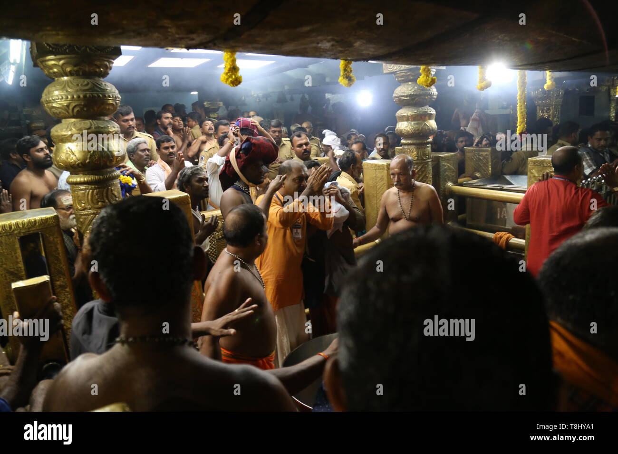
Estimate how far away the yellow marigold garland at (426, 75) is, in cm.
388.1
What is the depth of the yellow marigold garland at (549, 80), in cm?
660.9
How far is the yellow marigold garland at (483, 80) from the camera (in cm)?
519.5
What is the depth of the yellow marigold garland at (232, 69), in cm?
244.7
